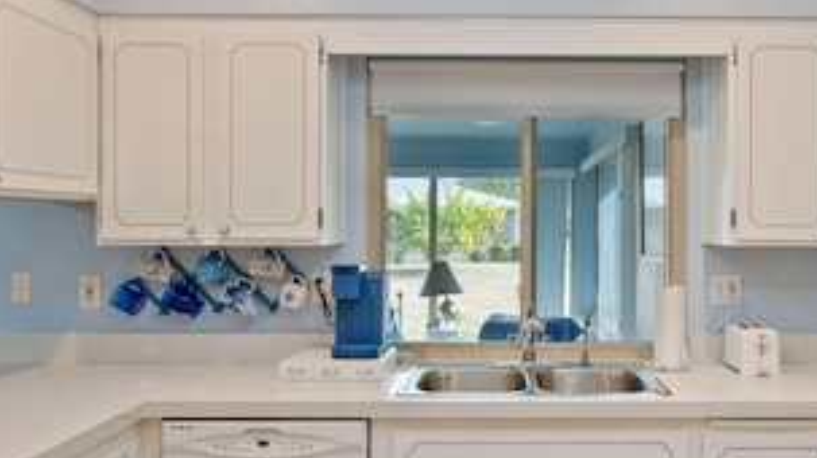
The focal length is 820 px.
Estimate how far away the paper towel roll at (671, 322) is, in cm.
277.3
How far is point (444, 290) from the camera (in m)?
2.988
